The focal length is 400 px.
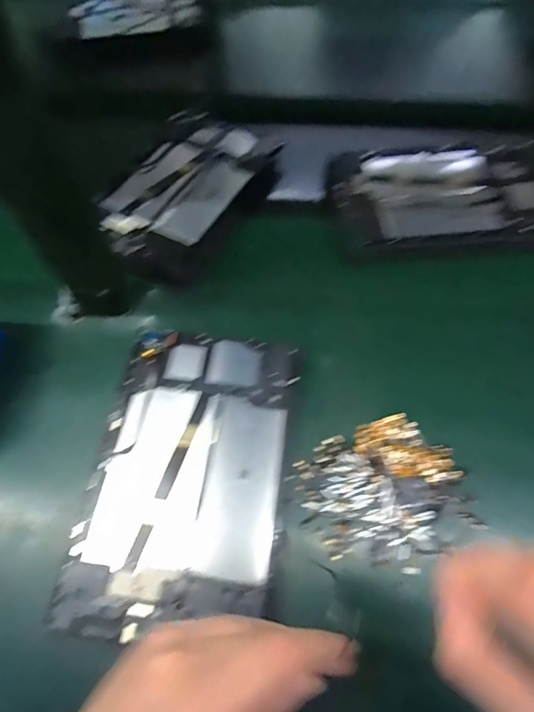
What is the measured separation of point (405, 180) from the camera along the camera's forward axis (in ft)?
1.554

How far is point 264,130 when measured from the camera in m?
0.527

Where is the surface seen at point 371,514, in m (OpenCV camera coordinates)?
(0.082, 0.124, 0.316)

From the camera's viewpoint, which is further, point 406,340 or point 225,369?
point 406,340

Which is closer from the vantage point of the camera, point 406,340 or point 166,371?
point 166,371

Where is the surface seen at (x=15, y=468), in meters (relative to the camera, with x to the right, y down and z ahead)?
(-0.238, 0.106, 0.381)

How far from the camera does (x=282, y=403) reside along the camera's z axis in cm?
34.5

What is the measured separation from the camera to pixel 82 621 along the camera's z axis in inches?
10.86

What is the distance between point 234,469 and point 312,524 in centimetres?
7.5

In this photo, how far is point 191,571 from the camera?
0.286m

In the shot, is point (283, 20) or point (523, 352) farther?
point (283, 20)

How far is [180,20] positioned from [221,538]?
2.555 ft

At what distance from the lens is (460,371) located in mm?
460

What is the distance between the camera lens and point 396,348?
48.3 cm

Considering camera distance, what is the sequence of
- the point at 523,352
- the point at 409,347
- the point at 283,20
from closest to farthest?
the point at 523,352
the point at 409,347
the point at 283,20

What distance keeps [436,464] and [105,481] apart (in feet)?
0.884

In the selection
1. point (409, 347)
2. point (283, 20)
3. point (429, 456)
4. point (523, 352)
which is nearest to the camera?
point (429, 456)

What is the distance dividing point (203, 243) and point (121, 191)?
0.420ft

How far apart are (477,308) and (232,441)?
0.314 meters

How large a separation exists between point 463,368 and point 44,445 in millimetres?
451

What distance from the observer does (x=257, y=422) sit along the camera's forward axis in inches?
13.25

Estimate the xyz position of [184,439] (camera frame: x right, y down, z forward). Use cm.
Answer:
(-6.9, 7.0, 33.8)

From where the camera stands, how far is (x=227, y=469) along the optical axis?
31.9 cm
